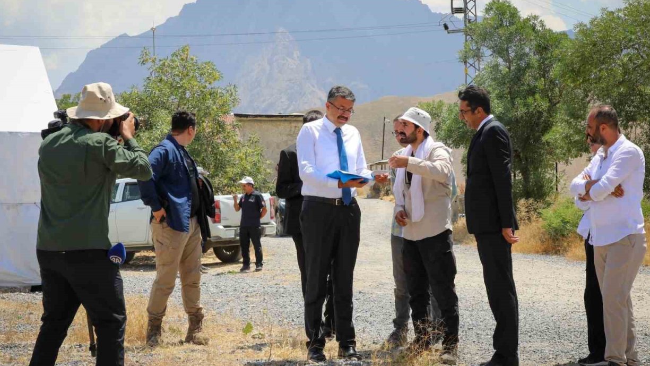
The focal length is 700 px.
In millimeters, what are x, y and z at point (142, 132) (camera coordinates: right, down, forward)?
(-6118, -1707, 23303)

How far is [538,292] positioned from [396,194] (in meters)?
5.53

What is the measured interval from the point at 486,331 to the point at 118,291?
4.48 meters

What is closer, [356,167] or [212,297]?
[356,167]

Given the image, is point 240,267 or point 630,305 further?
point 240,267

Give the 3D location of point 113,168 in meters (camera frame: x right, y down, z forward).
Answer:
(-1.29, -0.09, 4.23)

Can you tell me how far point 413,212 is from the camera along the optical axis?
582 cm

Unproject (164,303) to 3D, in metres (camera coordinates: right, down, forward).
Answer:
(-1.49, 1.12, 6.45)

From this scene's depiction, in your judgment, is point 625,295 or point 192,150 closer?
point 625,295

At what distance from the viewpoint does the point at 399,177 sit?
6209 millimetres

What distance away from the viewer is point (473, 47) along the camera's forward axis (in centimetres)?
2624

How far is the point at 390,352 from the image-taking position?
5791 mm

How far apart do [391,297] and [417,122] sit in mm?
4883

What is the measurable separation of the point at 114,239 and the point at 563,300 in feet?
31.9

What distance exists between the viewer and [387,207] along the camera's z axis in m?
41.7

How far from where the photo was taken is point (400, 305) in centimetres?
650

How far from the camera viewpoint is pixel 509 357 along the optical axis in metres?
5.26

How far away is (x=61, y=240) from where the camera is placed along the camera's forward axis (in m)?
4.14

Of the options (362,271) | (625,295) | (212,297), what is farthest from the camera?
(362,271)

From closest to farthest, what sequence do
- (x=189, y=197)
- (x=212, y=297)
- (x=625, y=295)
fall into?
(x=625, y=295) < (x=189, y=197) < (x=212, y=297)

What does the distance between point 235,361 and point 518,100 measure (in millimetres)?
19692

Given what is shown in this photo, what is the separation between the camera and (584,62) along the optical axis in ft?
59.4

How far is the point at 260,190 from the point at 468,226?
22.2 m
